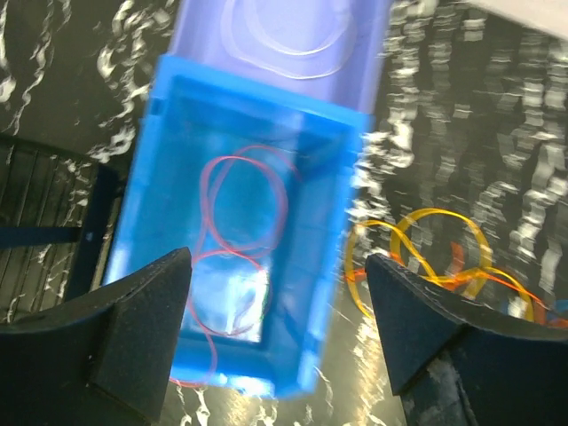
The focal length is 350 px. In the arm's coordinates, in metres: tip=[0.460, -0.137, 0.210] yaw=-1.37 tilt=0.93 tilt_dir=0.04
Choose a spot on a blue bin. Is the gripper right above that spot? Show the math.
Blue bin: pixel (208, 113)
Going straight down, the gripper lands at: (240, 243)
Error right in the picture ≈ -0.034 m
Error up in the picture ≈ 0.111 m
Picture right, in the arm's axes = (cos(yaw), sin(yaw)) = (cos(-1.37), sin(-1.37)) = (0.199, -0.980)
Picture up, in the arm's axes = (-sin(yaw), cos(yaw)) = (0.980, 0.199)
Move = error right × picture right + error up × picture up = -0.034 × (0.199, -0.980) + 0.111 × (0.980, 0.199) = (0.102, 0.055) m
Target = tip + move = (0.460, -0.137) + (0.102, 0.055) = (0.562, -0.082) m
Distance to move = √(0.102² + 0.055²) = 0.116 m
Lined up (within 0.02 m)? 0.116 ≥ 0.02, so no
